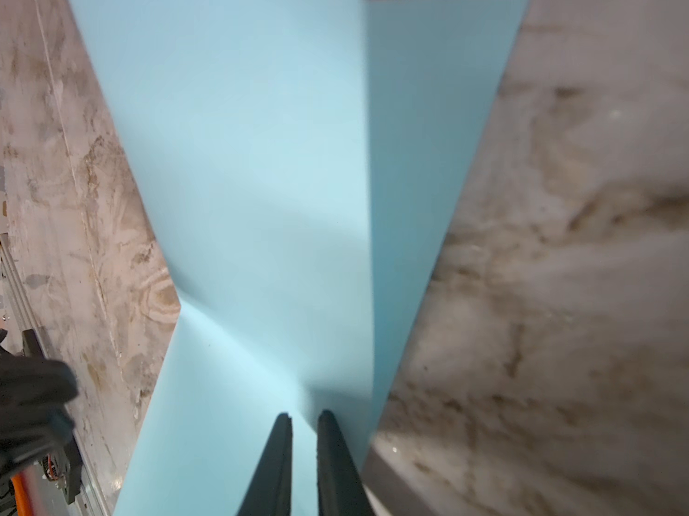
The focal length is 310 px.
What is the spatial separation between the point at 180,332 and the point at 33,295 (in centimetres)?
36.0

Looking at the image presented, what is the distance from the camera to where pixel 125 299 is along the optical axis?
0.177 m

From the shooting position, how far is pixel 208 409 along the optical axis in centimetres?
13.2

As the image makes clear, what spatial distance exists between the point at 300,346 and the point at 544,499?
0.063m

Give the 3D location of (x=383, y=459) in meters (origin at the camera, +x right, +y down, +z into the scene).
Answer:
(0.010, 0.051, 0.088)

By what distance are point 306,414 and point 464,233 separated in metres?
0.071

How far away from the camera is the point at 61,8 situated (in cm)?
18.6

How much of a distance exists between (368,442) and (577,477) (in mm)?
45

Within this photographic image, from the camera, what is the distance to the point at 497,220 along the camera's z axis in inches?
2.61

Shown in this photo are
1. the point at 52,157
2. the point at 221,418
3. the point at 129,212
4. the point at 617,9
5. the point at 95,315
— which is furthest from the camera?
the point at 52,157

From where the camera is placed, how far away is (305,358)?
0.318 ft

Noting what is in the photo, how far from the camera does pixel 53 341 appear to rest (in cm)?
30.2

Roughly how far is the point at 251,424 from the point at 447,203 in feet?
0.333

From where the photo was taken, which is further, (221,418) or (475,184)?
(221,418)

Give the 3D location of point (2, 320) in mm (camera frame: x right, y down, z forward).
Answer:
(-635, 109, 507)

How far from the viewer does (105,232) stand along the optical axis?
0.602 feet

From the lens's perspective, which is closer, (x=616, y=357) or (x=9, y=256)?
(x=616, y=357)

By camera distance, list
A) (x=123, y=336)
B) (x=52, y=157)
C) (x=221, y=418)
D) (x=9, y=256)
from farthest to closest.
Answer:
(x=9, y=256), (x=52, y=157), (x=123, y=336), (x=221, y=418)

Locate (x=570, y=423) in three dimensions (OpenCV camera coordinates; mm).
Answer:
(42, 29, 65)

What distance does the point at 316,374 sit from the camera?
0.314ft

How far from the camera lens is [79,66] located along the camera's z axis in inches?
7.08

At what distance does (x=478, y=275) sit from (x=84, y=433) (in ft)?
1.192

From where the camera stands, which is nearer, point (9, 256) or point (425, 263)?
point (425, 263)
